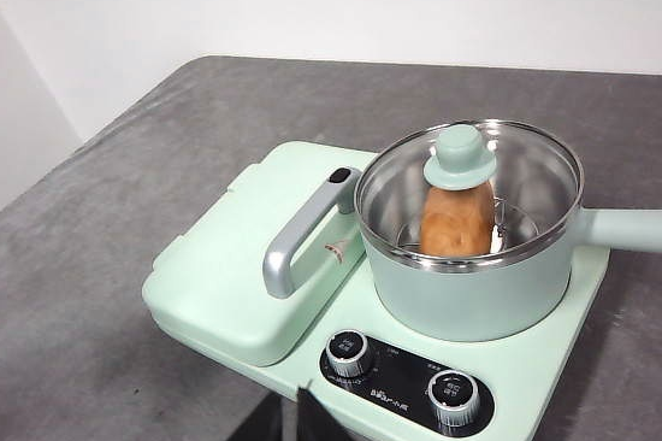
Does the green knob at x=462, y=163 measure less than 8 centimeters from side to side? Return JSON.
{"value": true}
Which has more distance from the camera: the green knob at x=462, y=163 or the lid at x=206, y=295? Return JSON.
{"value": "lid"}
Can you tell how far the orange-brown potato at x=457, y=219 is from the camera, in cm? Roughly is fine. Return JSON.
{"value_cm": 39}
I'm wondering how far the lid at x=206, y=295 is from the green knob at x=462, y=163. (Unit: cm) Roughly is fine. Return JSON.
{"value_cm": 24}
